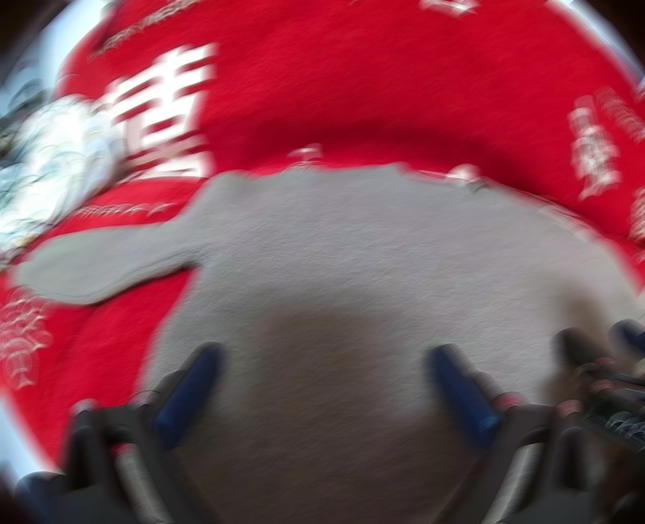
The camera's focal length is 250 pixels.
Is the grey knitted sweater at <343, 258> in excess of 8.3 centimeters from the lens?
Yes.

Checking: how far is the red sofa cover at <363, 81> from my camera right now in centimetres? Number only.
25.3

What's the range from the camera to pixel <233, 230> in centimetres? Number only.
17.6

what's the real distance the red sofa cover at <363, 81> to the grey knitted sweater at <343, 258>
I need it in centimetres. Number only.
26.7

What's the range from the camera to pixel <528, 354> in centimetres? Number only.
9.9

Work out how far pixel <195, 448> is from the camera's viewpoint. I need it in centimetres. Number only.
7.4

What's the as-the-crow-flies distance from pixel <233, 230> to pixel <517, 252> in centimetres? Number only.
23.3

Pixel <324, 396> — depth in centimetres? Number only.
9.5

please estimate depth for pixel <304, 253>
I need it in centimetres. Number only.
15.9

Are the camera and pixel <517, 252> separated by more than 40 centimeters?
No.

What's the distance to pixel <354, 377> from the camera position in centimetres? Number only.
10.1

